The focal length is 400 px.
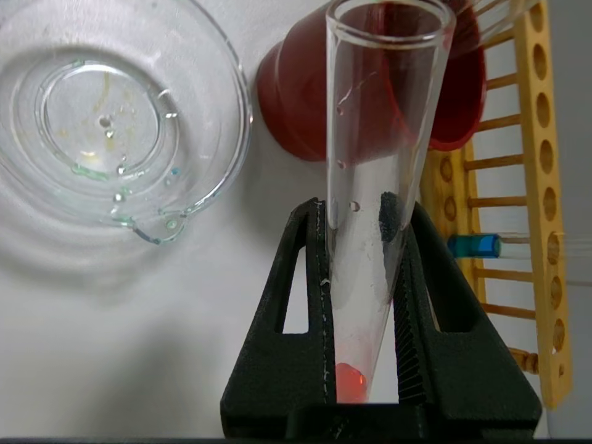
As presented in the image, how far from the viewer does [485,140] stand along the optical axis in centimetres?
37.6

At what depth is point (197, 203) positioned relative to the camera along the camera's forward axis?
0.625 feet

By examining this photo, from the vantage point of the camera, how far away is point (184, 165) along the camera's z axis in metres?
0.188

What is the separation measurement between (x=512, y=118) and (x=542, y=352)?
16.2 cm

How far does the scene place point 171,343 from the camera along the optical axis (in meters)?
0.183

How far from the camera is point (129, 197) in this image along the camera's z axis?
0.174 meters

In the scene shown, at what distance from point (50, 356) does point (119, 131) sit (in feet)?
0.298

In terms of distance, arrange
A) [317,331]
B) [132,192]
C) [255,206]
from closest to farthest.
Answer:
[317,331] < [132,192] < [255,206]

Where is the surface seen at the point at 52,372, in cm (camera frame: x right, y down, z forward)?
(-9.1, 5.6, 15.4)

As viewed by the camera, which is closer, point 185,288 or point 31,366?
point 31,366

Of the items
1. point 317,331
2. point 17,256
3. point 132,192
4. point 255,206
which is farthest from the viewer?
point 255,206

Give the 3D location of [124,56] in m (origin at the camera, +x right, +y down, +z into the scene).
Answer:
(-0.071, -0.069, 0.171)

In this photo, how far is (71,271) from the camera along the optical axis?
0.159 metres

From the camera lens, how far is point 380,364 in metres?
0.294

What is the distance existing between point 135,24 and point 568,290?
18.77 inches

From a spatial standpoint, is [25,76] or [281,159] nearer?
[25,76]

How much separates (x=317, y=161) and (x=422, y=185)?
4.11 inches

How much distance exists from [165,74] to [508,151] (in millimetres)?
358

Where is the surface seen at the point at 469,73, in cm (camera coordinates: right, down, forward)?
(8.4, -7.2, 18.8)

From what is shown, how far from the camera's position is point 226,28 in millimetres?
202

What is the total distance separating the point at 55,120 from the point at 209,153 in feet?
0.208

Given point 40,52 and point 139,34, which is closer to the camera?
point 40,52

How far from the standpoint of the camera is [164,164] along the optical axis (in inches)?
7.19
